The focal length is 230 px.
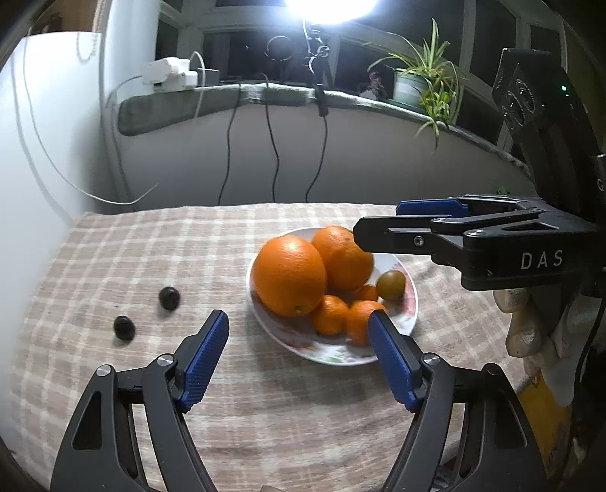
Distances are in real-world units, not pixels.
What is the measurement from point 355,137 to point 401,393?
0.50 metres

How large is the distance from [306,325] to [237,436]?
0.12 metres

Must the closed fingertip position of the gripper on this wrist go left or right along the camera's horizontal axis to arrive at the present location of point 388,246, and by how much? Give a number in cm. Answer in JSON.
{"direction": "right", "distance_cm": 4.4}

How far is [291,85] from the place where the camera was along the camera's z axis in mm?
405

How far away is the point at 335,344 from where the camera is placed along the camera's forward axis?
7.51 inches

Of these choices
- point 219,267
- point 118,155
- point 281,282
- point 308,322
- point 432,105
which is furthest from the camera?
point 118,155

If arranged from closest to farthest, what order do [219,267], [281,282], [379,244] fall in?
[379,244] < [281,282] < [219,267]

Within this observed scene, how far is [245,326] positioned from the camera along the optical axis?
212 millimetres

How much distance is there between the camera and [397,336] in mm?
89

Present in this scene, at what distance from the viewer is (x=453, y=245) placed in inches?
2.75

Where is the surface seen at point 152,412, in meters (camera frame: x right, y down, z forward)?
(-0.043, 0.047, 0.046)

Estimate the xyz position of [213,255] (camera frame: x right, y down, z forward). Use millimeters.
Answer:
(-108, 4, 280)

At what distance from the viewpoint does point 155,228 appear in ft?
1.00

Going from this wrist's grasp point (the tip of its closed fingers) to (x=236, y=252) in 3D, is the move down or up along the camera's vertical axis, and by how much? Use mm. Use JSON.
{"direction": "up", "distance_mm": 34}

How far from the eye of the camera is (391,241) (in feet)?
0.34

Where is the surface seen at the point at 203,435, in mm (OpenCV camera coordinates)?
(-72, 141, 125)

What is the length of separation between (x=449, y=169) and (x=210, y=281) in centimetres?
65.9

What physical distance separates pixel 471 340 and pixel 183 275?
1.158 ft

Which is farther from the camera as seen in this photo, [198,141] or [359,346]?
[198,141]

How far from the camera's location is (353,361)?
0.534ft

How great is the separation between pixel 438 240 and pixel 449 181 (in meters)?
0.65

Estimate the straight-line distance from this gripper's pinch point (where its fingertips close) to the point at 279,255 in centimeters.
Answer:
6.0

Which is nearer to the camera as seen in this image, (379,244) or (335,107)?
(379,244)

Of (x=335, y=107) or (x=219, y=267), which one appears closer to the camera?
(x=219, y=267)

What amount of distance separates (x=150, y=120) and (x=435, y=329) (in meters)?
0.60

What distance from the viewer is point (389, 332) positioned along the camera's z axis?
0.304 feet

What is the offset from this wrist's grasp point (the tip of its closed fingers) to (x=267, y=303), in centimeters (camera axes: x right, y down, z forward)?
(-2.4, 0.6, 5.0)
